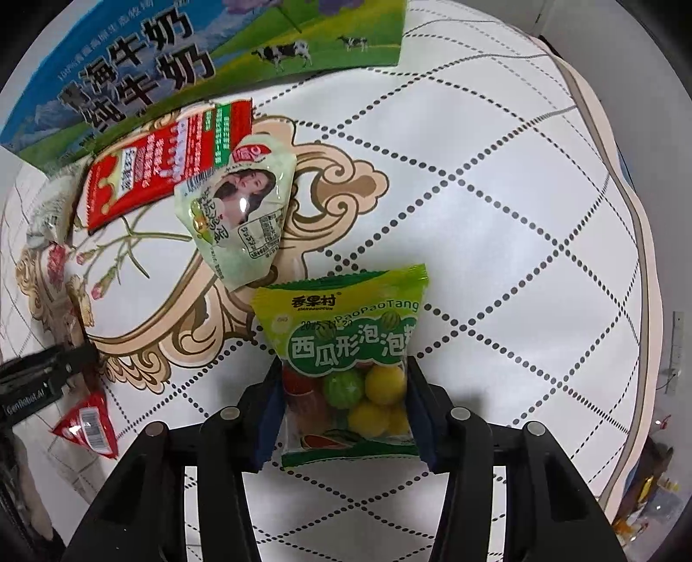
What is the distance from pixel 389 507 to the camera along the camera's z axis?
0.11 metres

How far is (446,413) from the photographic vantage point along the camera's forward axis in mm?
75

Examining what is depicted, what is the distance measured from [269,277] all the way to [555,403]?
0.572 feet

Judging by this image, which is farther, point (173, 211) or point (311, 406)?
point (173, 211)

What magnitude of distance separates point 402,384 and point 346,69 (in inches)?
6.95

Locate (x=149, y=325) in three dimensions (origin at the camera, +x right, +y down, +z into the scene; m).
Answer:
(-0.112, 0.018, 0.124)

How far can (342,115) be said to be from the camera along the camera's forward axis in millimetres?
119

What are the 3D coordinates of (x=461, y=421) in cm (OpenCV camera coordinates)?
(3.6, 3.9, 6.9)

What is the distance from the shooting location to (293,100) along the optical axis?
126 millimetres

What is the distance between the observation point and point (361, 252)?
0.11m

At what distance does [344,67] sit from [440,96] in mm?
63

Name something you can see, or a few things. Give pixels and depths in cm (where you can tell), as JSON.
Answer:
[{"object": "green bubble-gum bag", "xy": [346, 363], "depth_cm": 9.4}, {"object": "small red packet", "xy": [87, 424]}, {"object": "red sachet", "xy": [160, 169], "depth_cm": 12.2}]

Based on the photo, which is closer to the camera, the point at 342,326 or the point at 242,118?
the point at 342,326

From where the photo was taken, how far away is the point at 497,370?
0.11 meters

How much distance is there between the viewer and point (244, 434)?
0.229 ft

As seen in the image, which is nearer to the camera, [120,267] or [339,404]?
[339,404]

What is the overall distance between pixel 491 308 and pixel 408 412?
6.0cm

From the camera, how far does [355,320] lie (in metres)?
0.09
